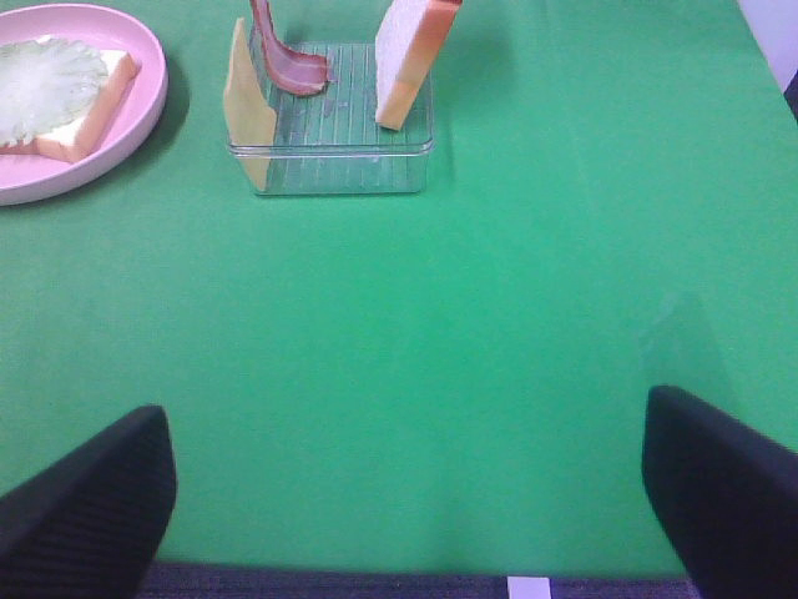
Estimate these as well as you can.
Up or down in image to aim the jaws at the bacon strip at pixel [301, 74]: up
finger-to-pink plate at pixel [29, 177] gap: 42 cm
fingertips to the bacon strip at pixel [301, 74] along approach axis: 43 cm
lateral gap from the gripper to the bacon strip at pixel [301, 74]: 7 cm left
